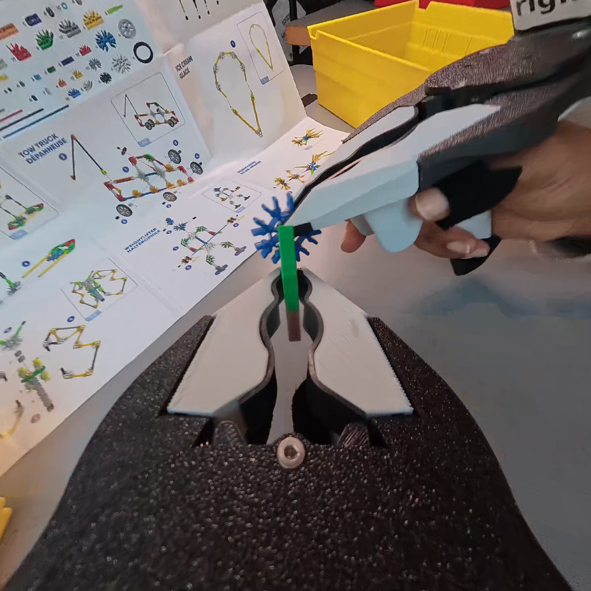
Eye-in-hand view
the blue snowflake-shaped connector at (x=268, y=226) depth from viewpoint: 0.123 m.
spatial distance pixel (x=541, y=122) to the large folded instruction sheet at (x=128, y=198): 0.380 m.
the large folded instruction sheet at (x=128, y=198)-pixel (x=551, y=153) closer to camera: Pixel (x=551, y=153).
sensor-to-pixel (x=373, y=355) distance: 0.080 m.
distance from camera to the green toothed connector at (x=286, y=249): 0.110 m.
pixel (x=114, y=222) observed depth: 0.306 m.
